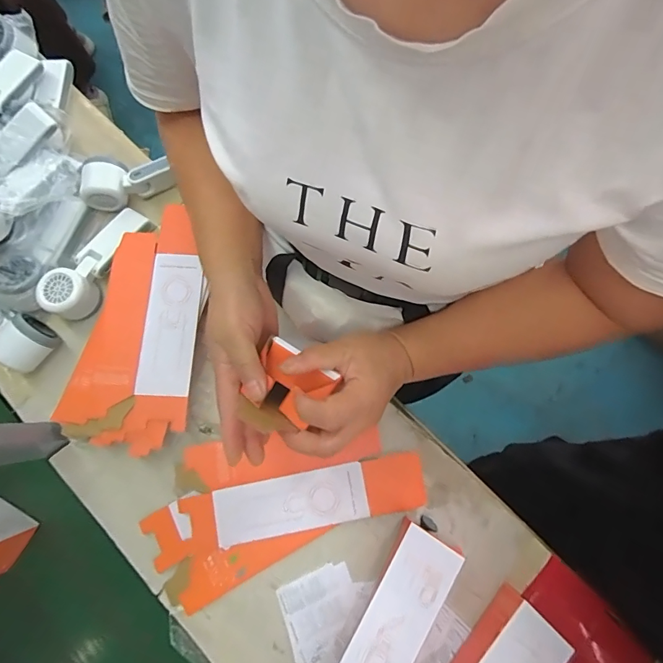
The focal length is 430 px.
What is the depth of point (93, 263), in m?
0.540
